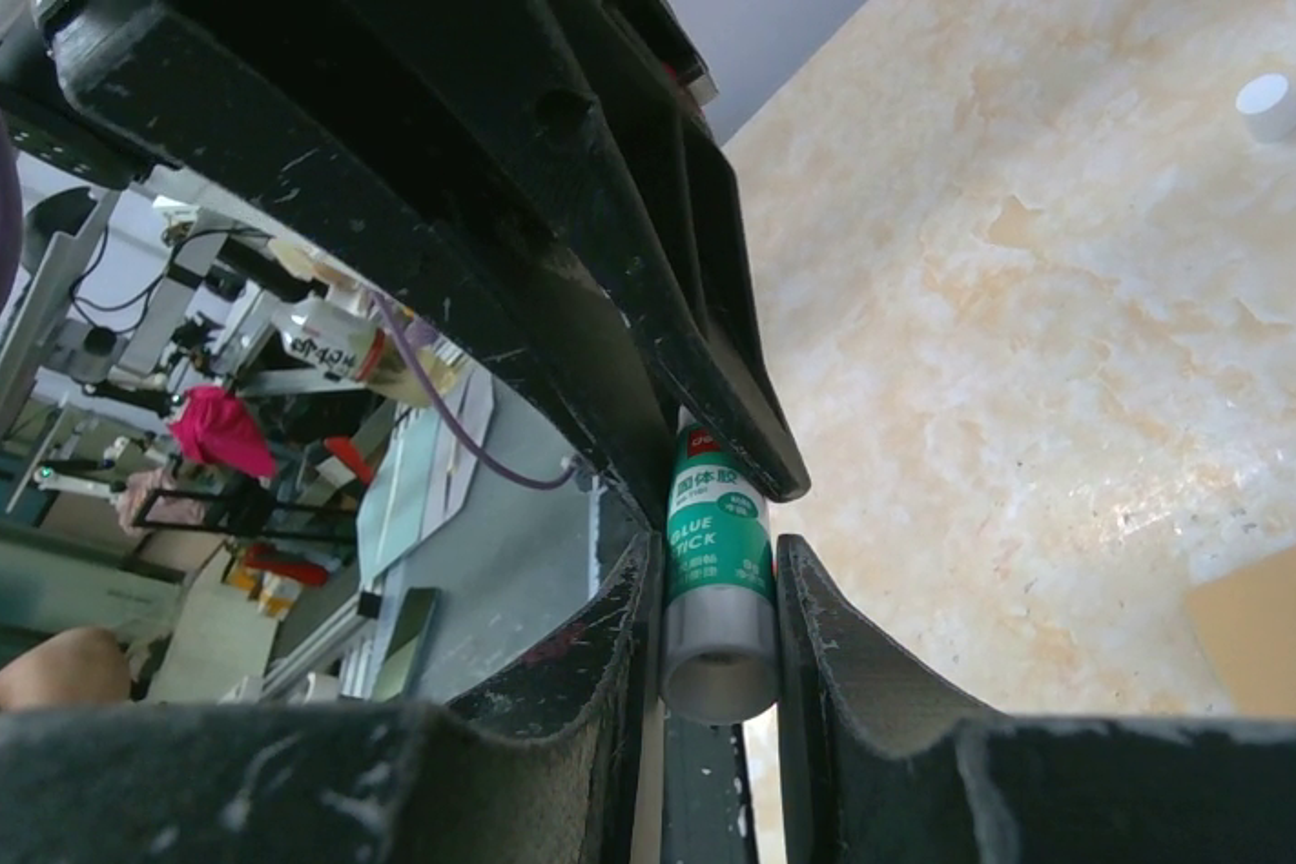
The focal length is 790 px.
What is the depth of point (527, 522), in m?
0.696
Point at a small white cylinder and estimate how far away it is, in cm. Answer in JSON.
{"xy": [1267, 99], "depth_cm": 32.8}
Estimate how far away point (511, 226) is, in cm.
14.5
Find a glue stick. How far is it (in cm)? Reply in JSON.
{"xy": [719, 615], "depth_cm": 11.7}
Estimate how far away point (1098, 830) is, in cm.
3.1
